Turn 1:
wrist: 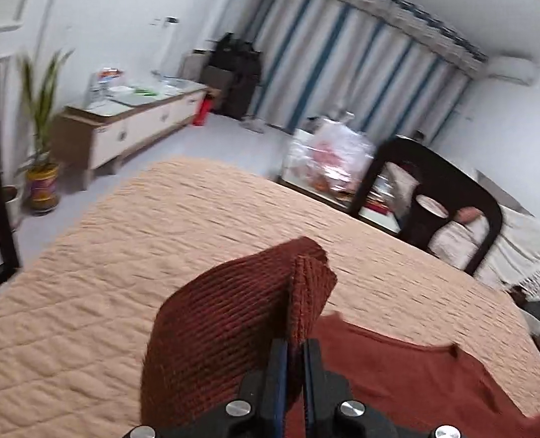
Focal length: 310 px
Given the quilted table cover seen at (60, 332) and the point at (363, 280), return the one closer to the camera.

quilted table cover seen at (60, 332)

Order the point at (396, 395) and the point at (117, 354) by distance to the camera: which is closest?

point at (117, 354)

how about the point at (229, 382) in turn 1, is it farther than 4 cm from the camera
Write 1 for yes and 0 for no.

1

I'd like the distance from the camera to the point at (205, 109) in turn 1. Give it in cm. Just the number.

295.1

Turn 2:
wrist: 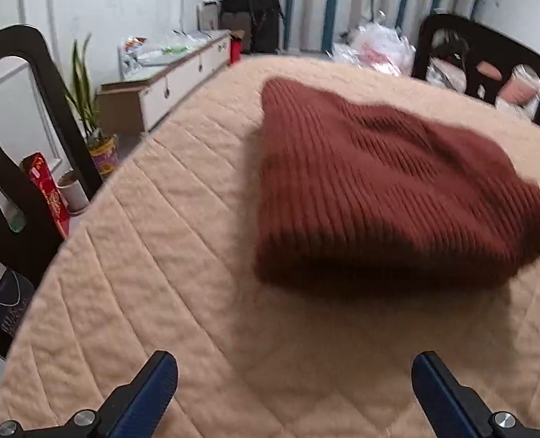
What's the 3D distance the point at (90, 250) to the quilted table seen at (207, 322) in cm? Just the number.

9.1

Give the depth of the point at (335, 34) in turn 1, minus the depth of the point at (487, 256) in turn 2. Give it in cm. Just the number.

327.1

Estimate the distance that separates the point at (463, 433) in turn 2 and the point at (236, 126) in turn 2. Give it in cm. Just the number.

28.1

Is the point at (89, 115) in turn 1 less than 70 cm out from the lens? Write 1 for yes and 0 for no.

0

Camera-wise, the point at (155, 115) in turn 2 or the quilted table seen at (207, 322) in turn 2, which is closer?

quilted table seen at (207, 322) in turn 2

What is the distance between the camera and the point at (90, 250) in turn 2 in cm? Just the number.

16.7

